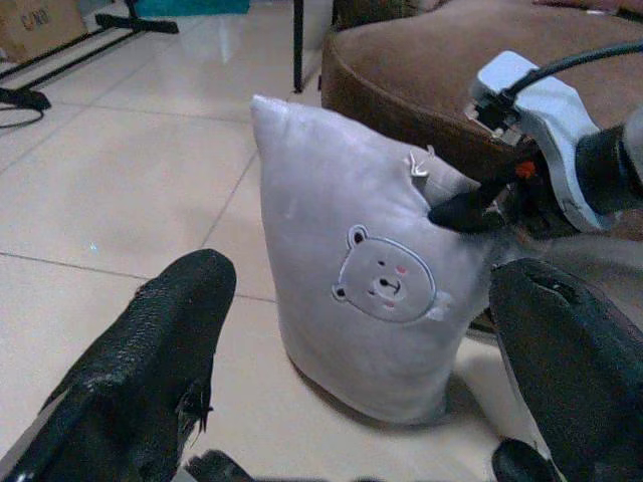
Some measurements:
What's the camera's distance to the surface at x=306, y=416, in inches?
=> 22.1
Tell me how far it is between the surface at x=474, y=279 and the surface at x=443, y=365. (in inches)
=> 5.3
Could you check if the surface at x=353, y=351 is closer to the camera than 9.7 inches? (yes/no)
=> No
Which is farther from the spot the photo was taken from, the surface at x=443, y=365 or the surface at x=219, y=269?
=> surface at x=443, y=365
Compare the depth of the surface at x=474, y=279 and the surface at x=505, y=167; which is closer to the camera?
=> surface at x=505, y=167
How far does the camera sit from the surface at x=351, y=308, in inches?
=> 15.9
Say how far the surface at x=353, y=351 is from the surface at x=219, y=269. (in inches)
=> 14.6
